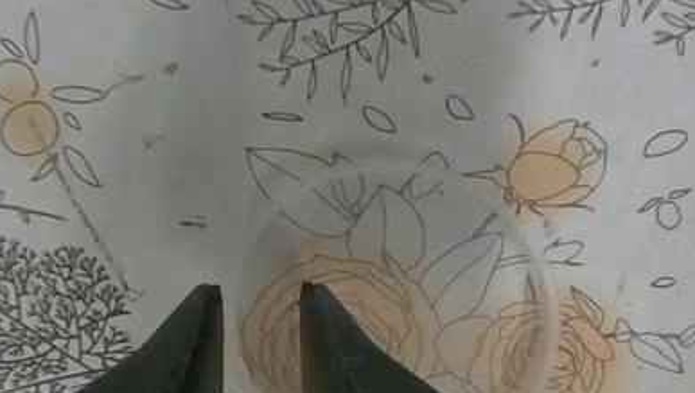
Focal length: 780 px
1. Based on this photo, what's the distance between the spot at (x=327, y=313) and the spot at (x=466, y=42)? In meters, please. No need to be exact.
approx 0.06 meters
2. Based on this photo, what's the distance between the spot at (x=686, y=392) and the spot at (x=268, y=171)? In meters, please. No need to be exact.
approx 0.09 meters
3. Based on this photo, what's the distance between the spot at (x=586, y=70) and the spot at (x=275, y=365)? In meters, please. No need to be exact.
approx 0.08 meters
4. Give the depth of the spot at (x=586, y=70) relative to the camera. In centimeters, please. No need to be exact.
Close to 15 centimeters.
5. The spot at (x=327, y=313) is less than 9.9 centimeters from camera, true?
nope
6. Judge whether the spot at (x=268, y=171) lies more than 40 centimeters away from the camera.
nope
